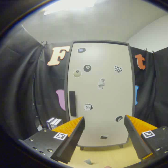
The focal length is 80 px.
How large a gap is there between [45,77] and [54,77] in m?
0.140

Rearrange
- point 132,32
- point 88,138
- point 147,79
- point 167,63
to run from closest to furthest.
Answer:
point 88,138 < point 167,63 < point 147,79 < point 132,32

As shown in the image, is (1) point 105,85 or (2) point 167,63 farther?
(2) point 167,63

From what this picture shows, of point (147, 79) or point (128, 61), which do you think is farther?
point (147, 79)

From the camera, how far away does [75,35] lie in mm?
1870

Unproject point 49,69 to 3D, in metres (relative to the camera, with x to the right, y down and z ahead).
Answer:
(-0.493, -0.231, 0.972)

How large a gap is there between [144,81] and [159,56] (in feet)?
1.774

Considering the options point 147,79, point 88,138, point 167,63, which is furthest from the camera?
point 147,79

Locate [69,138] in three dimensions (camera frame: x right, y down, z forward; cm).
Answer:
(-2.4, 7.5, 7.1)

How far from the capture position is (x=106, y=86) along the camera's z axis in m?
0.371

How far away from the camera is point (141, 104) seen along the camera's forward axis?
2.683 ft

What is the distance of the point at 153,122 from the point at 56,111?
1.320 meters

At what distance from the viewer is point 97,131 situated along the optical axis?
0.349 m

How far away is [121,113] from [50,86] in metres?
0.895

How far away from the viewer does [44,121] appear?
0.894m

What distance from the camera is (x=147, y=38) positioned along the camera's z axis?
98.4cm

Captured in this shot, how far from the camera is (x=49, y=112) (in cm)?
91.2

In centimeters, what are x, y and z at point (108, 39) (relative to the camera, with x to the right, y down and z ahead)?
(68.2, -172.8, 205.1)

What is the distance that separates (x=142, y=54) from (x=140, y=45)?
0.706m

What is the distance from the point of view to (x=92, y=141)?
0.348 m

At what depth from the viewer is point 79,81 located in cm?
39.0

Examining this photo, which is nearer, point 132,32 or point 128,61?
point 128,61

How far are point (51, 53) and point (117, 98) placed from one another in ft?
3.631
